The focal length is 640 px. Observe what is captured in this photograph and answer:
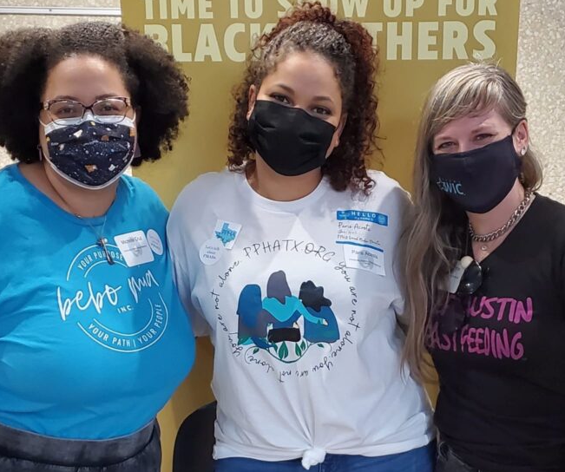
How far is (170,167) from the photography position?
1761mm

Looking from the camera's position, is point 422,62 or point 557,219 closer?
point 557,219

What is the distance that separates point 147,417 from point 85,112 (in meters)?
0.61

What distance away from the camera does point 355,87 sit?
152 centimetres

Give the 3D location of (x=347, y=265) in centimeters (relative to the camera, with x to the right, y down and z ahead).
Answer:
(14, 6, 136)

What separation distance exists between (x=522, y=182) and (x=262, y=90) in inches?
22.9

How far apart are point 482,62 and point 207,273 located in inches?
31.8

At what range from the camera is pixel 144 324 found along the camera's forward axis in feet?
3.98

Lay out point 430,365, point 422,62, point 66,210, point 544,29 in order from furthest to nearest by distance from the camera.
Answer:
point 544,29, point 422,62, point 430,365, point 66,210

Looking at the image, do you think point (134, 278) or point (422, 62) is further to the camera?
point (422, 62)

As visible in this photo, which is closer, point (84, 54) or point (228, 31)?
point (84, 54)

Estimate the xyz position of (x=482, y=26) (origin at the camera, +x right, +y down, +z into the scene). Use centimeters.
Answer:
(52, -55, 174)

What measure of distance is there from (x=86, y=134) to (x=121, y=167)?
10cm

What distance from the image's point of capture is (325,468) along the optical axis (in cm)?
135

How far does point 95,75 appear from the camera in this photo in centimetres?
122

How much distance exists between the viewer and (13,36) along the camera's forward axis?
1.28m

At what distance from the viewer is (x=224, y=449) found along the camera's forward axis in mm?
1391

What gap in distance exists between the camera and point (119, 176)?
1.28 meters

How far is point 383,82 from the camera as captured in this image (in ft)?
5.76

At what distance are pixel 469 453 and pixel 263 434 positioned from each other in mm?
413

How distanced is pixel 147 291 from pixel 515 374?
0.73 meters

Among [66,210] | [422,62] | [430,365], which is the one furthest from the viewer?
[422,62]

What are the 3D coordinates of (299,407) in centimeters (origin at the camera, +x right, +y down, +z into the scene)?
(3, 35, 133)
